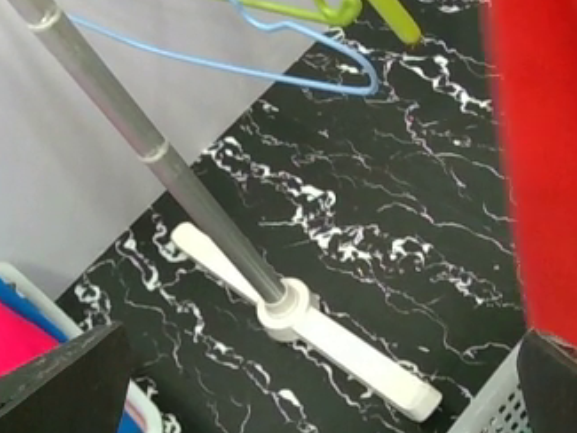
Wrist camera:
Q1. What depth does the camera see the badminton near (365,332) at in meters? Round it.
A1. no badminton in this image

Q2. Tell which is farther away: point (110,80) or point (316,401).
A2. point (316,401)

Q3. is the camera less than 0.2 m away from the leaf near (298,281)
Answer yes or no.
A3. no leaf in view

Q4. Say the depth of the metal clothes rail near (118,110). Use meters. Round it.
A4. 0.46

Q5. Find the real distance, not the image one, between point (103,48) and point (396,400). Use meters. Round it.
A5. 0.47

